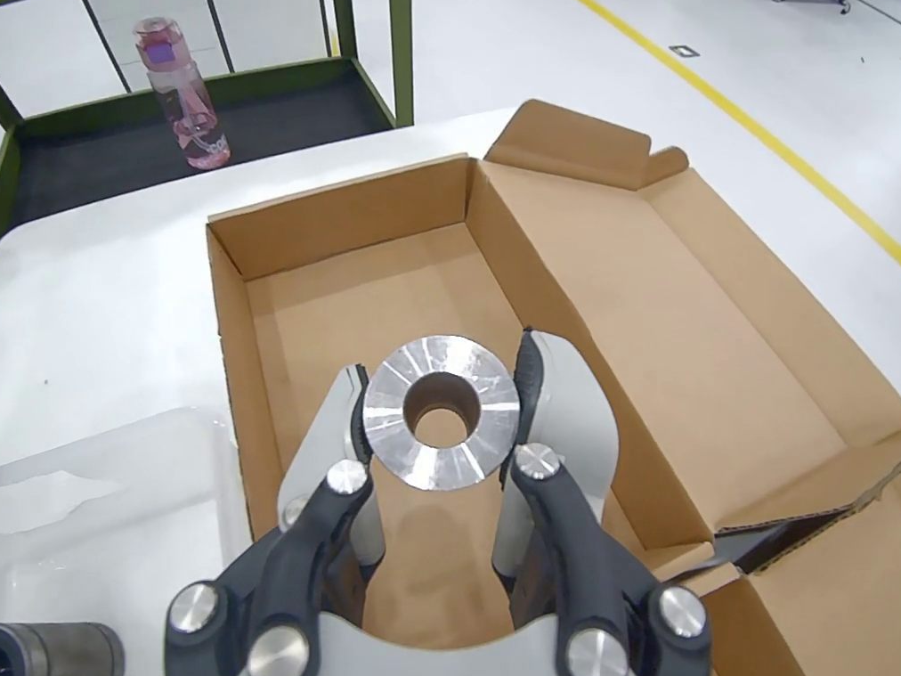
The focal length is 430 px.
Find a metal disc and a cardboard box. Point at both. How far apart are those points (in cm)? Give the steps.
Metal disc: at (430, 373), depth ≈ 11.6 cm
Cardboard box: at (877, 660), depth ≈ 19.2 cm
Difference in the image plane ≈ 26.7 cm
Depth difference = 19.2 - 11.6 = 7.6 cm
Straight-line distance = √(difference in the image plane² + depth difference²) = √(26.7² + 7.6²) = 27.8 cm
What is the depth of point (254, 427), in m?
0.25
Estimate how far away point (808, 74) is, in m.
1.87
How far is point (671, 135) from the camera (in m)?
1.51
